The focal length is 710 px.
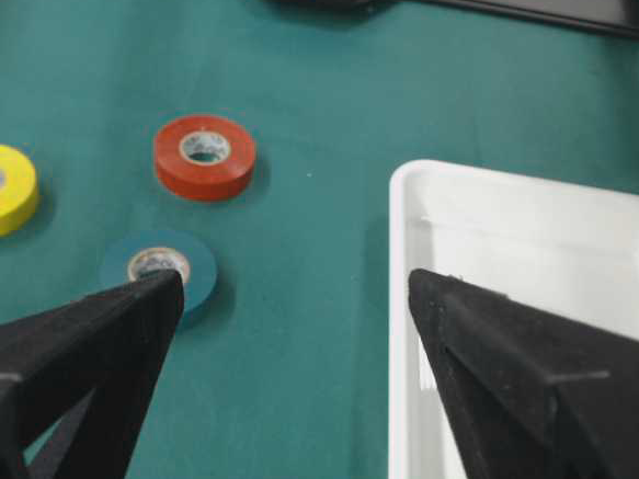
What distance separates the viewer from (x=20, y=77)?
0.55 meters

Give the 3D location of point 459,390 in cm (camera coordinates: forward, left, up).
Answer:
(12.8, -2.5, -2.7)

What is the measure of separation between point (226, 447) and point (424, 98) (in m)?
0.36

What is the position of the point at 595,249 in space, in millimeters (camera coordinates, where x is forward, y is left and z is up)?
(524, -203, -7)

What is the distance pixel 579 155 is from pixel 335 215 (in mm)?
229

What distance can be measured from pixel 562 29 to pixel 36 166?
1.735 feet

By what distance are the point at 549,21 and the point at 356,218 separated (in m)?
0.37

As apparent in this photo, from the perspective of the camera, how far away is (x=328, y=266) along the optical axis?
47.1 cm

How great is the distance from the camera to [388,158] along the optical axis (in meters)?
0.55

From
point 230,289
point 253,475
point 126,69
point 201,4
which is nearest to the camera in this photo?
point 253,475

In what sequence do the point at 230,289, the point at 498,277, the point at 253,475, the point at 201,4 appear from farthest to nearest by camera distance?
the point at 201,4, the point at 498,277, the point at 230,289, the point at 253,475

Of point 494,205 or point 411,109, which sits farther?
point 411,109

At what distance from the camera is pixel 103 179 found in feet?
1.61

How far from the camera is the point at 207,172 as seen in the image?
1.599 ft

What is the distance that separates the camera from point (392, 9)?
703 mm

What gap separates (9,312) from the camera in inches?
16.12

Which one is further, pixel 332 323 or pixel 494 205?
pixel 494 205

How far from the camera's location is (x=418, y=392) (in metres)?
0.42

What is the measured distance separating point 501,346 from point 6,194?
16.28 inches

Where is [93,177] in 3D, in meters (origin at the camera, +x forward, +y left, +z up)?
(0.492, 0.156, 0.043)

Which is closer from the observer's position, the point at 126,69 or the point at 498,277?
the point at 498,277

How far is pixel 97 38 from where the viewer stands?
23.41 inches

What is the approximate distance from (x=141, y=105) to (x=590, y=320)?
36.2cm
